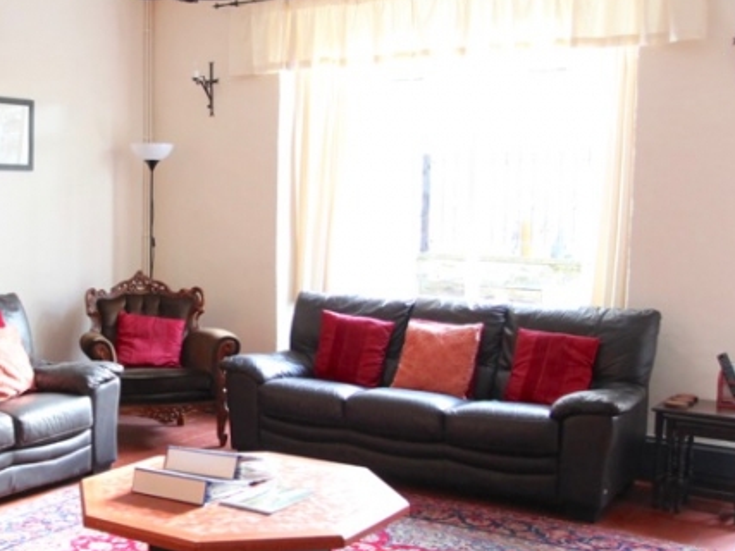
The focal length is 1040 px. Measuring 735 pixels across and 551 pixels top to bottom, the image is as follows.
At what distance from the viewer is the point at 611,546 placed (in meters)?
4.41

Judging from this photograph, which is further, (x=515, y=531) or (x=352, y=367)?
(x=352, y=367)

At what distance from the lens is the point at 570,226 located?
19.7 ft

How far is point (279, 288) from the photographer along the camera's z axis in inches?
261

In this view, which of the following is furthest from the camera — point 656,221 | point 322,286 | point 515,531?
point 322,286

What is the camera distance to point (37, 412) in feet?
15.2

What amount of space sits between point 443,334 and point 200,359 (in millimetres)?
1418

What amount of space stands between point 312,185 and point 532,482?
98.9 inches

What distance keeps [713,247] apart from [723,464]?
103cm

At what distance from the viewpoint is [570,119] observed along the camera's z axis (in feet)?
19.6

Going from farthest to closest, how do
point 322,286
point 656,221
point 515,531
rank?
point 322,286
point 656,221
point 515,531

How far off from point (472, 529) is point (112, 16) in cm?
401

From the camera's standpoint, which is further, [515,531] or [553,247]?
[553,247]

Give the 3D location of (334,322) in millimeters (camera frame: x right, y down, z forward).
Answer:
(-198, 260, 5702)

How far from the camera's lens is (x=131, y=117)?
6.80 m

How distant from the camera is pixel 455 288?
20.7 ft

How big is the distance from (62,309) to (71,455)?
1.71 m

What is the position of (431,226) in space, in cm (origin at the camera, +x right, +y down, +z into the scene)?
(34, -28, 638)

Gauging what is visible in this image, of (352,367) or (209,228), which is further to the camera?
(209,228)

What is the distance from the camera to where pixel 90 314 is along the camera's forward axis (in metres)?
6.21

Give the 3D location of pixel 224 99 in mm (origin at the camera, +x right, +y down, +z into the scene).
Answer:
(-933, -1124, 6676)

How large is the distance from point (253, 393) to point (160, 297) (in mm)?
1186

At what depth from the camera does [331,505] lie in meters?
3.47
